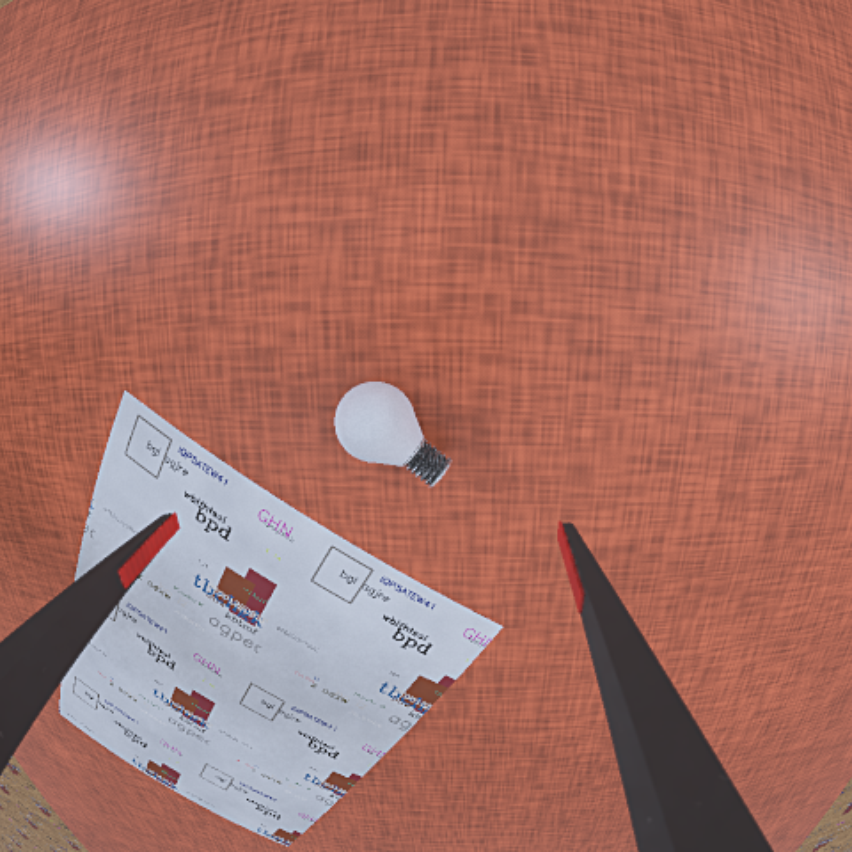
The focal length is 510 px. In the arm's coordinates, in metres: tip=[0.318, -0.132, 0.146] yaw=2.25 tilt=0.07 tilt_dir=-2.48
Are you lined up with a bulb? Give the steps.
Bulb: at (387, 432)
Going straight down, the gripper lands at: (394, 442)
Offset right in the picture ≈ -0.003 m
Offset up in the picture ≈ 0.005 m
Picture right, in the arm's axes = (cos(yaw), sin(yaw)) = (cos(2.25), sin(2.25)) = (-0.628, 0.778)
Picture up, in the arm's axes = (-sin(yaw), cos(yaw)) = (-0.778, -0.628)
Move = offset right × picture right + offset up × picture up = -0.003 × (-0.628, 0.778) + 0.005 × (-0.778, -0.628) = (-0.002, -0.005) m
Goal = tip + move = (0.318, -0.132) + (-0.002, -0.005) = (0.316, -0.137) m
Length of the move = √((-0.002)² + (-0.005)²) = 0.005 m
Lined up (within 0.02 m)? 0.005 < 0.02, so yes
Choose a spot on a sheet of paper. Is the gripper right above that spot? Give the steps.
Sheet of paper: at (251, 639)
Going straight down, the gripper lands at: (394, 442)
Offset right in the picture ≈ -0.089 m
Offset up in the picture ≈ -0.115 m
Picture right, in the arm's axes = (cos(yaw), sin(yaw)) = (cos(2.25), sin(2.25)) = (-0.628, 0.778)
Picture up, in the arm's axes = (-sin(yaw), cos(yaw)) = (-0.778, -0.628)
Move = offset right × picture right + offset up × picture up = -0.089 × (-0.628, 0.778) + (-0.115) × (-0.778, -0.628) = (0.145, 0.003) m
Goal = tip + move = (0.318, -0.132) + (0.145, 0.003) = (0.463, -0.129) m
Length of the move = √(0.145² + 0.003²) = 0.145 m
Lined up (within 0.02 m)? 0.145 ≥ 0.02, so no
